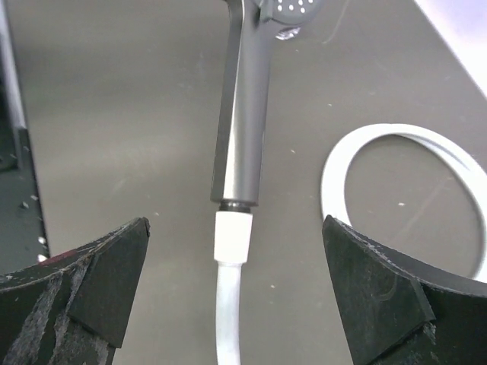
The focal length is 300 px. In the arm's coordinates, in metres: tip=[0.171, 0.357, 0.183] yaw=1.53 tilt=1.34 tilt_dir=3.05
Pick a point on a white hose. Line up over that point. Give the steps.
White hose: at (462, 163)
Spot straight below the gripper: (224, 242)
Offset right in the image: about 0.359 m
Offset up in the image: about 0.168 m
Image right, in the arm's axes = (cos(yaw), sin(yaw)) = (cos(1.53), sin(1.53)) = (0.041, 0.999)
Image up, in the arm's axes = (-sin(yaw), cos(yaw)) = (-0.999, 0.041)
Move = offset right * image right + offset up * image up = 0.359 * (0.041, 0.999) + 0.168 * (-0.999, 0.041) = (-0.153, 0.366) m
New position = tip + move = (0.171, 0.357) + (-0.153, 0.366) = (0.018, 0.723) m
Distance to move = sqrt((-0.153)^2 + 0.366^2) = 0.397 m
Lined up before moving (within 0.02 m)? 0.397 >= 0.02, so no
